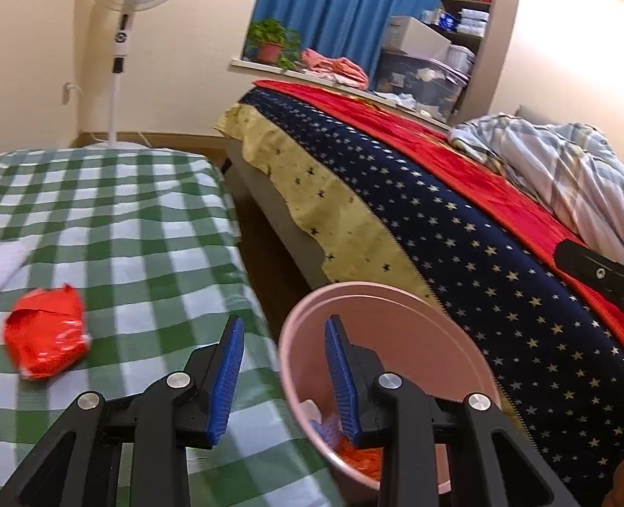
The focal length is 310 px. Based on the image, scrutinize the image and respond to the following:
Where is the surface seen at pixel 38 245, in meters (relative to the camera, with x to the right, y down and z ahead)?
(-0.275, -0.007, 0.217)

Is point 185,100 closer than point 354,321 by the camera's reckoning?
No

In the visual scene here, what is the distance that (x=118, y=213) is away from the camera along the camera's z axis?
30.0 centimetres

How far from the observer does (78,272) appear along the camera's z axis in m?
0.215

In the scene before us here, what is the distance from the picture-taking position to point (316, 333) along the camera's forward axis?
33.1 cm

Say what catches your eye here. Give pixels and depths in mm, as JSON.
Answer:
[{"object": "bed", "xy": [459, 202], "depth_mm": 359}, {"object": "crumpled red wrapper", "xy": [46, 338], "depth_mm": 138}, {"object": "pink bin", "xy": [389, 320], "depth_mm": 374}, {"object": "green-checked tabletop", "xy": [112, 221], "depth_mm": 282}]

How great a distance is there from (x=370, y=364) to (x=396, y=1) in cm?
288.4

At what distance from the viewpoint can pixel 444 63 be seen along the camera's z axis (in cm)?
204.3

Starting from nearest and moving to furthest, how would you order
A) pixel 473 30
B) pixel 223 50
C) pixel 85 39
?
1. pixel 85 39
2. pixel 223 50
3. pixel 473 30

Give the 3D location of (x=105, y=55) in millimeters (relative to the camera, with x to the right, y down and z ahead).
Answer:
(-911, -901, 920)

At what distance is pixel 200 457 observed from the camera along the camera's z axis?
0.464ft

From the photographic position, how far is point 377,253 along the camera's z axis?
0.456m

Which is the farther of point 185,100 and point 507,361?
point 185,100

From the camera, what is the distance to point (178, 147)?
136.9 centimetres

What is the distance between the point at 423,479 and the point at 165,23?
1.572 m

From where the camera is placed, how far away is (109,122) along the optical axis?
986 mm

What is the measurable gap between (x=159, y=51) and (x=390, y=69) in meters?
1.820

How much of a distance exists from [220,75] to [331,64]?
2.263 ft
